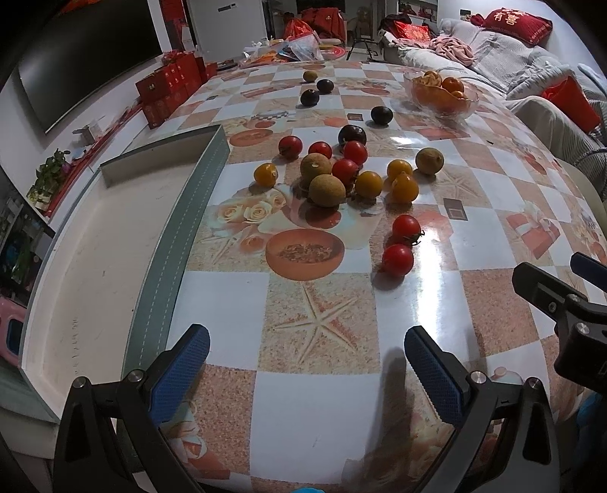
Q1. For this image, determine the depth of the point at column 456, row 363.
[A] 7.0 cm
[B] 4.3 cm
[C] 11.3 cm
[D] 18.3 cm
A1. [A]

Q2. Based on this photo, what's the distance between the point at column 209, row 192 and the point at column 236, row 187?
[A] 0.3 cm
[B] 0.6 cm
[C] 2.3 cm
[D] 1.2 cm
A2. [C]

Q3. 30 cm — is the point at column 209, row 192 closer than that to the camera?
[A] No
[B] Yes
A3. [B]

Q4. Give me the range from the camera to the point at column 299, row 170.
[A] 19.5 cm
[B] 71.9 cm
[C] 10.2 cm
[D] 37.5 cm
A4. [A]

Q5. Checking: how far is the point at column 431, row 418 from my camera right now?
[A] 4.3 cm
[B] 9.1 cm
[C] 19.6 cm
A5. [B]

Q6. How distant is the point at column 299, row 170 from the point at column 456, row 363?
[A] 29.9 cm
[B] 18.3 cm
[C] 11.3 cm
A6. [B]

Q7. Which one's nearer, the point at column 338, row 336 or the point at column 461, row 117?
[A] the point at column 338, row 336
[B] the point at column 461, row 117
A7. [A]

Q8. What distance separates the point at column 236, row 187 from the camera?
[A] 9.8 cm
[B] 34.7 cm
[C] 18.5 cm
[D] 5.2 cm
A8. [C]

